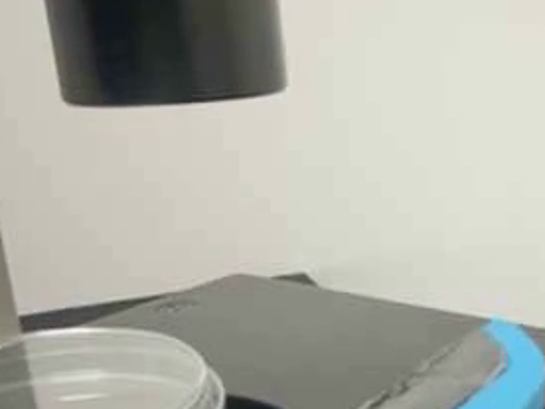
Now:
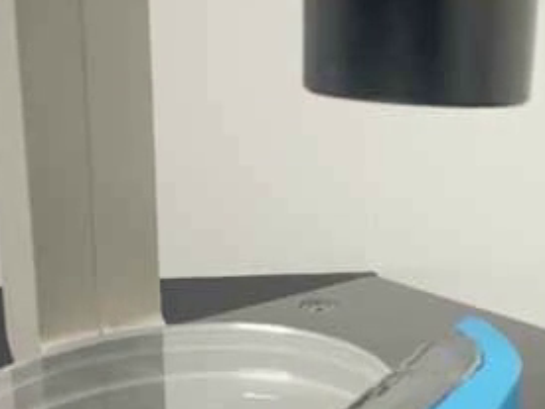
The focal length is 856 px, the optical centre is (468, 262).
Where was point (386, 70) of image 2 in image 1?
[138, 74]
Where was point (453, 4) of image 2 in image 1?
[191, 5]
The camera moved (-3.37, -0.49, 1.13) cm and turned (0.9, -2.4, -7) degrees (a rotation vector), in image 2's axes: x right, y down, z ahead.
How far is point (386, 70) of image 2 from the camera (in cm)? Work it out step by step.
Same point in image 1: (138, 74)
Lens distortion: small
Without the rotation = (138, 74) rotated by (-0.9, 2.4, 7) degrees = (204, 55)
Shift in x = 204 − 386 = -182 px
Pixels from centre = 204 − 468 = -264 px
Depth = (focal length × move right − pixels from centre × move ahead) / shift = (856 × (-3.37) − (-264) × 1.13) / (-182) = (-2884.72 − (-298.32)) / (-182) = -2586.4 / (-182) = 14.2 cm
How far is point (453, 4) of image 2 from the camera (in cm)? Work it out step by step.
Same point in image 1: (191, 5)
Lens distortion: small
Without the rotation = (191, 5) rotated by (-0.9, 2.4, 7) degrees = (263, -7)
Shift in x = 263 − 453 = -190 px
Pixels from centre = 263 − 468 = -205 px
Depth = (focal length × move right − pixels from centre × move ahead) / shift = (856 × (-3.37) − (-205) × 1.13) / (-190) = (-2884.72 − (-231.65)) / (-190) = -2653.07 / (-190) = 14.0 cm
